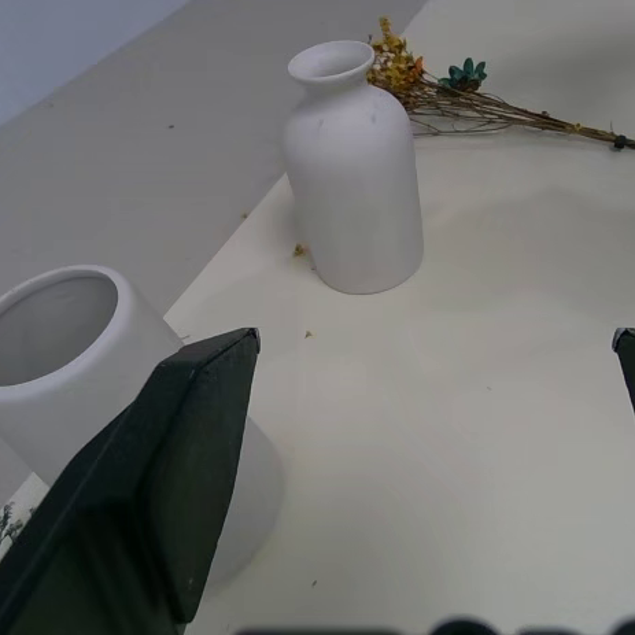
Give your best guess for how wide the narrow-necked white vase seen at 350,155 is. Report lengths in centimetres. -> Around 7.1 centimetres, I'd say.
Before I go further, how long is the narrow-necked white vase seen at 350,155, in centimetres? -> It measures roughly 14.1 centimetres.
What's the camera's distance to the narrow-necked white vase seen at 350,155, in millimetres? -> 271 millimetres.
